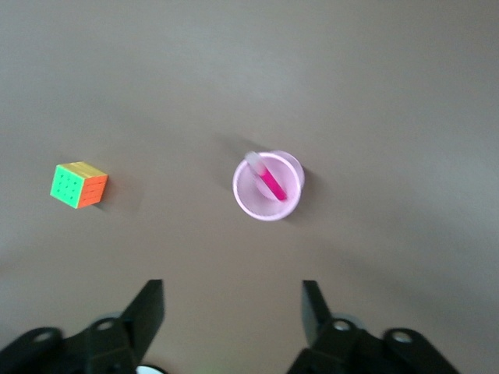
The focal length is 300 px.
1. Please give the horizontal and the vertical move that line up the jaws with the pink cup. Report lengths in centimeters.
right by 1.9, then up by 2.1
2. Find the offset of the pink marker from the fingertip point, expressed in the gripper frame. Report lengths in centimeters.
right by 1.3, then up by 8.2, then forward by 23.2
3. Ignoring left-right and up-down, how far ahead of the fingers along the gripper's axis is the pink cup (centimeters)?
29.8
